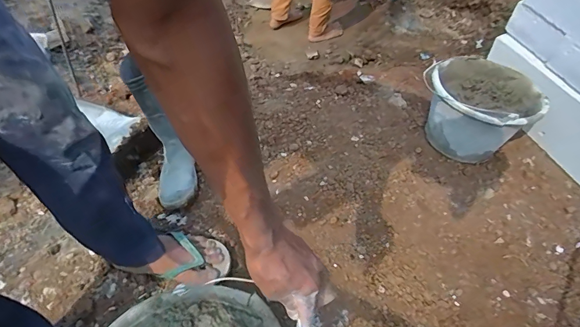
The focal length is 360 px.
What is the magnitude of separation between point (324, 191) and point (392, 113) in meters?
0.44

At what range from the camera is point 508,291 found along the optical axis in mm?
831

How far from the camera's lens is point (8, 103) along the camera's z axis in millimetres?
441

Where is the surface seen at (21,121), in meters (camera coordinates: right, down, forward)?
(-0.342, -0.054, 0.458)

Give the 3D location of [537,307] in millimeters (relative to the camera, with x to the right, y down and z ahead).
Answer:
(556, 323, 808)

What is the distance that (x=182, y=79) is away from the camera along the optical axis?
0.29 meters

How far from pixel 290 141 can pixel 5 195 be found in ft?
2.69

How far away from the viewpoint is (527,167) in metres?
1.06

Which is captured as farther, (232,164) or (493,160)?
(493,160)

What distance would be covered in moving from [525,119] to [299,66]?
1.14m

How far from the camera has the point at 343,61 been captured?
1884mm

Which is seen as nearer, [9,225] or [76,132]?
[76,132]

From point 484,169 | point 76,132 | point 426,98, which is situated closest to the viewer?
point 76,132

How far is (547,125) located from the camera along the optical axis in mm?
1079

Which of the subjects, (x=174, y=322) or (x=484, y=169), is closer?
(x=174, y=322)

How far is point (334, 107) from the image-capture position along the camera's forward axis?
1214mm

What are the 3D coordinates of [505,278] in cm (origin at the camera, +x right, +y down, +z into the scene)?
(51.3, 27.3, 85.5)

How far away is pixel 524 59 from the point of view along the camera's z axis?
3.644 feet

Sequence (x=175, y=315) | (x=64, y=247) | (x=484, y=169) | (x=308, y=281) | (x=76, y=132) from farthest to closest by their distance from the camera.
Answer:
(x=484, y=169) > (x=64, y=247) > (x=175, y=315) > (x=76, y=132) > (x=308, y=281)

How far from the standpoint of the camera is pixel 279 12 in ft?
6.91

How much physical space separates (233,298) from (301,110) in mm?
732

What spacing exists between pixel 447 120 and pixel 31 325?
1.02 metres

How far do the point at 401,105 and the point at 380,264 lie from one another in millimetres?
607
